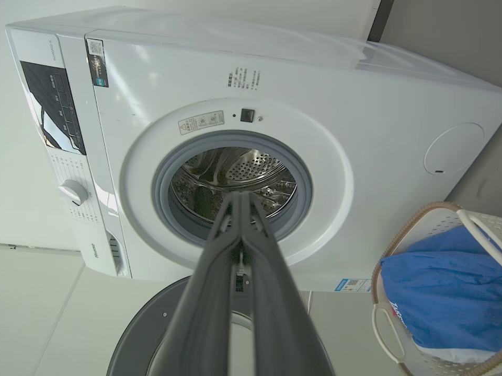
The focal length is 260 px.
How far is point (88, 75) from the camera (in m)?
0.384
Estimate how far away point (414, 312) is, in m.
0.489
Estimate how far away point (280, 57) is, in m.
0.374
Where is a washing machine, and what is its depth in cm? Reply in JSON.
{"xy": [194, 107], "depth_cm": 42.9}
